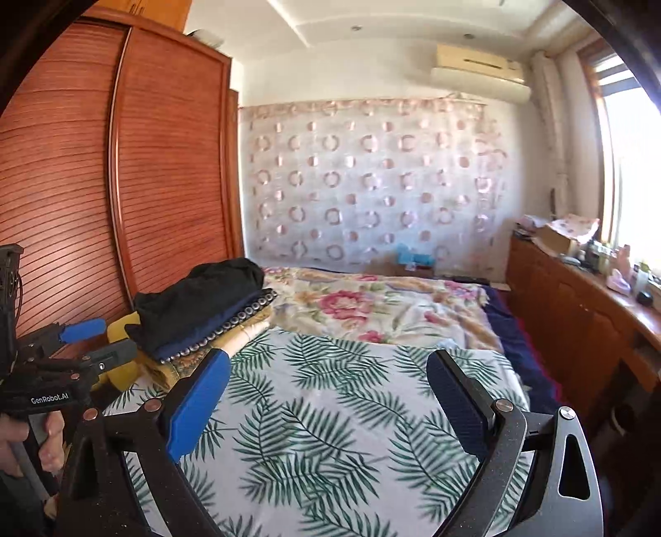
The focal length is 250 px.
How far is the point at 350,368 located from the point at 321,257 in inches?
76.17

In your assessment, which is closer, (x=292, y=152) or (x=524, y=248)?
(x=524, y=248)

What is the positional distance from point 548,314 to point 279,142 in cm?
247.9

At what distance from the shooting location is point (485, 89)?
1.36 m

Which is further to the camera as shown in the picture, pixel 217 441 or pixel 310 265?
pixel 310 265

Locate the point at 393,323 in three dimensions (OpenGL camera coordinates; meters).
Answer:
(0.279, -0.156, -1.065)

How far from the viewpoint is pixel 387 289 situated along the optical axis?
136.1 centimetres

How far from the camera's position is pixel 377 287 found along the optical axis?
1.39 metres

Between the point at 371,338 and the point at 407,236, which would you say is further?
the point at 407,236

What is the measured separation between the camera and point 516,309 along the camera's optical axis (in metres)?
1.68

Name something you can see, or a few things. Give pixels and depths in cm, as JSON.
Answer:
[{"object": "bed", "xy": [310, 399], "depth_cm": 39.6}]

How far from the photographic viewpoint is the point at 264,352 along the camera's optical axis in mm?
512

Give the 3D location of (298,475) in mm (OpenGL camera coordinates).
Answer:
(-36, -242, -268)

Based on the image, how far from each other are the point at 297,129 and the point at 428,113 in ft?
3.65

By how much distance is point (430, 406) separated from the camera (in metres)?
0.36

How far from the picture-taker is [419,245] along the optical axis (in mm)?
2105

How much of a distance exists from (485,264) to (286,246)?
1808 mm

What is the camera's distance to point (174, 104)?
759 millimetres
